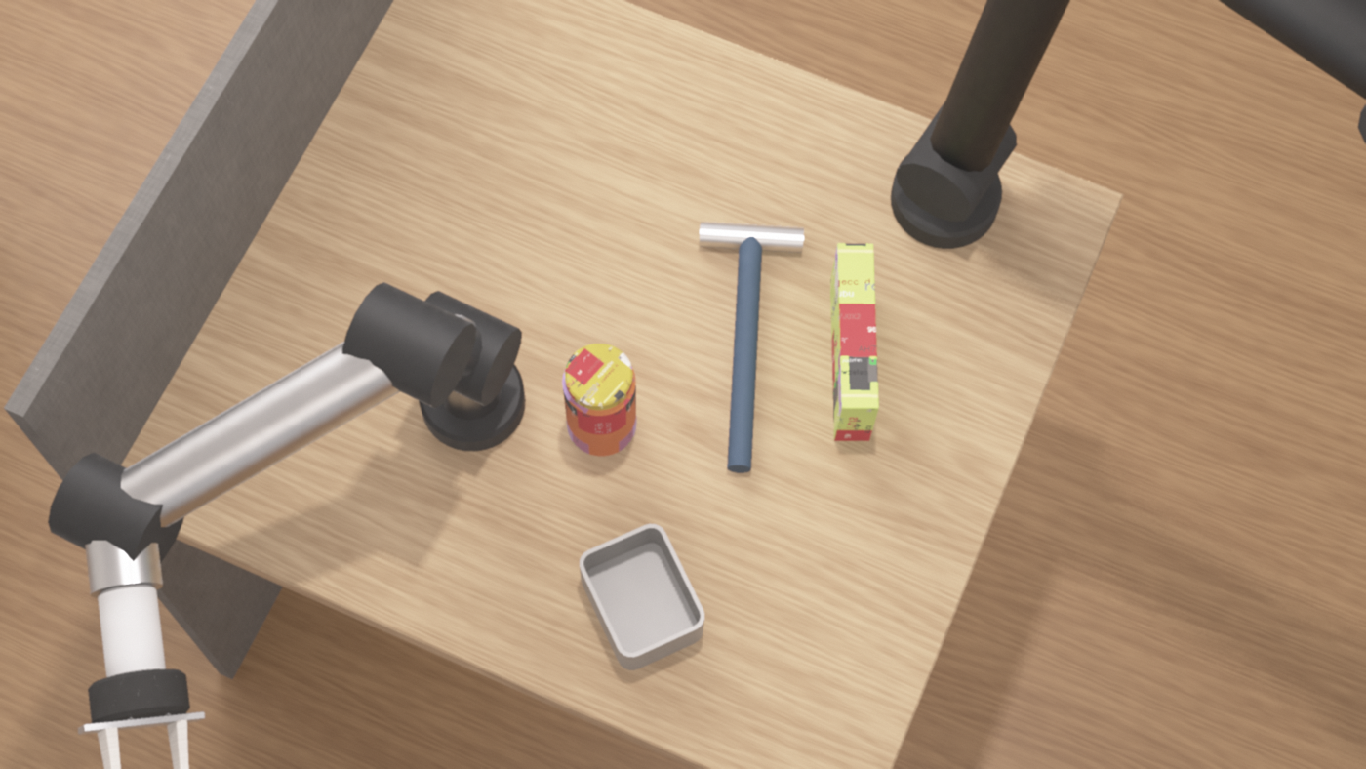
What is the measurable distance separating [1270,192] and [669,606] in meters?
1.432

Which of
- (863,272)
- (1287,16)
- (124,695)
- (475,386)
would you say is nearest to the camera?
(1287,16)

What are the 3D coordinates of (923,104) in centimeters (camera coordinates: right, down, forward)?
(36.5, -42.4, 303.5)

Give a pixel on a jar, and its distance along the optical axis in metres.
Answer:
(600,399), 1.924 metres

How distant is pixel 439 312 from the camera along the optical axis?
1756 millimetres

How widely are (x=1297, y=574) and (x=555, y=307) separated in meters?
1.227

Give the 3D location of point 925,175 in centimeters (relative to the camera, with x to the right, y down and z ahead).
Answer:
(24.7, -21.4, 204.1)

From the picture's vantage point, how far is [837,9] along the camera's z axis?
309.8 cm

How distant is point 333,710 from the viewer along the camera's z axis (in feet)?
8.759

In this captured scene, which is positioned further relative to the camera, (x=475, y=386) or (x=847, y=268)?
(x=847, y=268)

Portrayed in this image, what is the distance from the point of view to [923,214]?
6.963 ft

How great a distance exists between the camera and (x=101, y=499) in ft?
5.799

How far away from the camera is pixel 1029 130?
302.2cm

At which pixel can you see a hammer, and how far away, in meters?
(746, 320), 2.083 meters

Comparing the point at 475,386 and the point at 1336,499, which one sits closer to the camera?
the point at 475,386

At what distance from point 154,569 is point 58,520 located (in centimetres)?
9.6

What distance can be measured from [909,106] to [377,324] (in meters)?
1.480

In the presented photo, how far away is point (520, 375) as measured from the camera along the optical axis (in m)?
2.049

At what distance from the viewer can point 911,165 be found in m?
2.041
